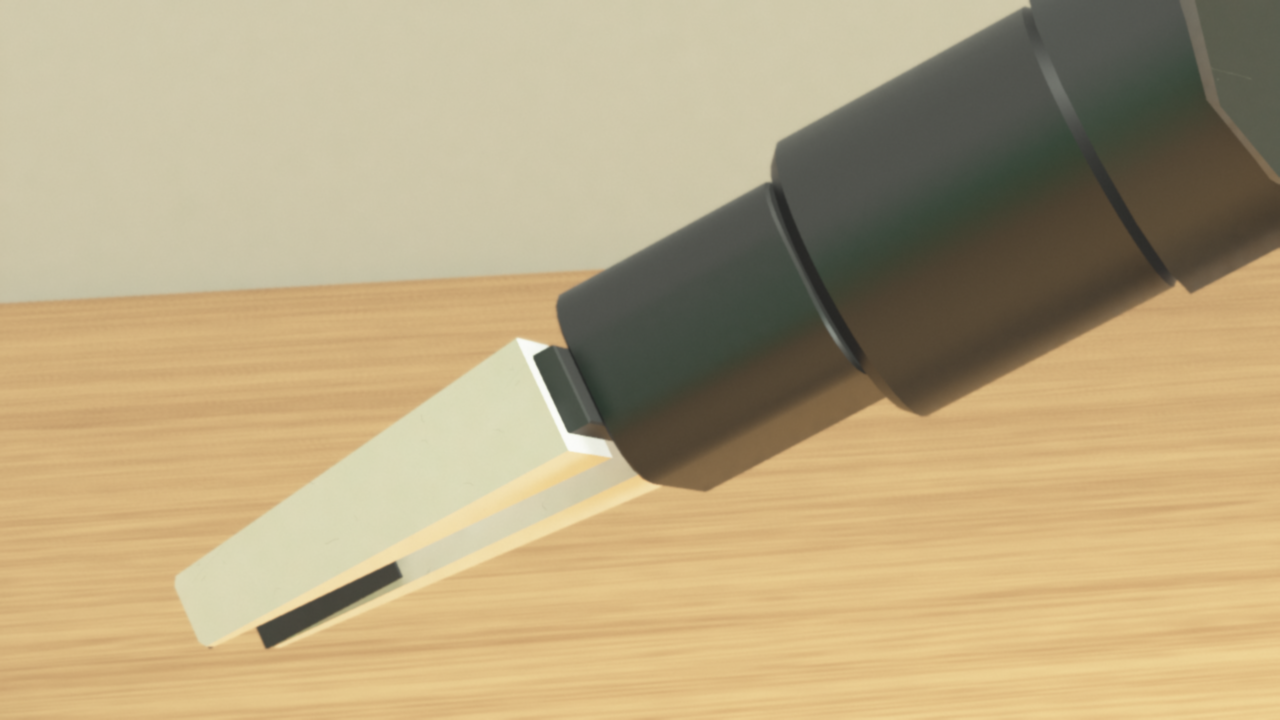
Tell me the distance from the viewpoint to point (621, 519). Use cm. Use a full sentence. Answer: From the viewpoint of this photo, point (621, 519) is 256.8 cm away.
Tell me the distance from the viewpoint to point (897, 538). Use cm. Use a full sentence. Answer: From the viewpoint of this photo, point (897, 538) is 245.5 cm away.
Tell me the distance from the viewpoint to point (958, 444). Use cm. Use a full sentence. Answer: From the viewpoint of this photo, point (958, 444) is 285.1 cm away.
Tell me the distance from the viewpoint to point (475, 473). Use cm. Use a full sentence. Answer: From the viewpoint of this photo, point (475, 473) is 85.9 cm away.
